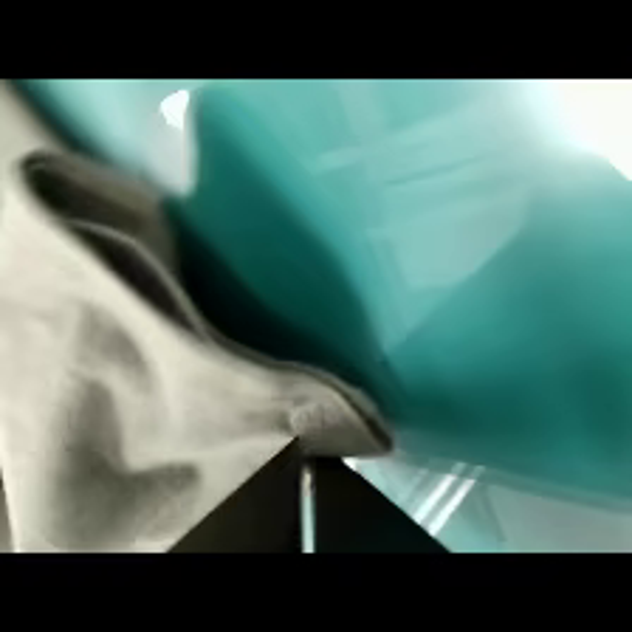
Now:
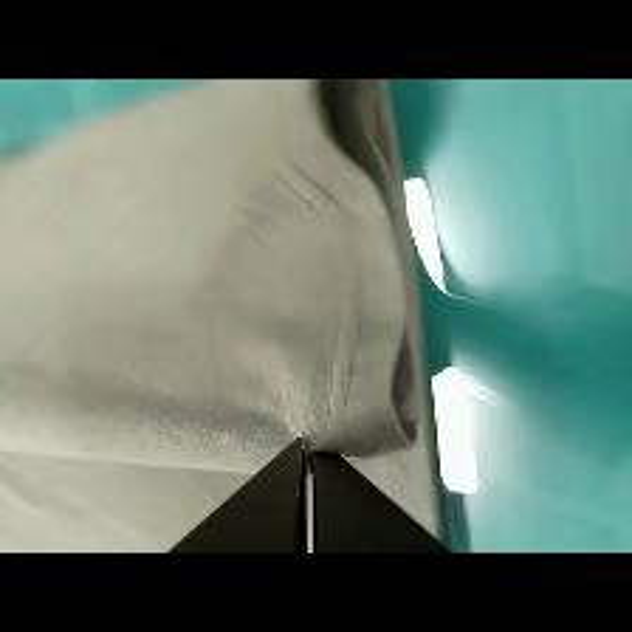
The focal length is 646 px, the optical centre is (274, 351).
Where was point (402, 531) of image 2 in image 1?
on the gripper
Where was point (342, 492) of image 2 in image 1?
on the gripper
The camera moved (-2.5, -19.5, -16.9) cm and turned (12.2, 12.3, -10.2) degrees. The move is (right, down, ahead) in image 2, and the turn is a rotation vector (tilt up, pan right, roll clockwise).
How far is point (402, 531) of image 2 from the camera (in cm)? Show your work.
Same point in image 1: it moves with the camera, so can't triangulate
Depth by eye ≈ 13.3 cm
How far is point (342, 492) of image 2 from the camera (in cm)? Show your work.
Same point in image 1: it moves with the camera, so can't triangulate
Depth by eye ≈ 15.4 cm
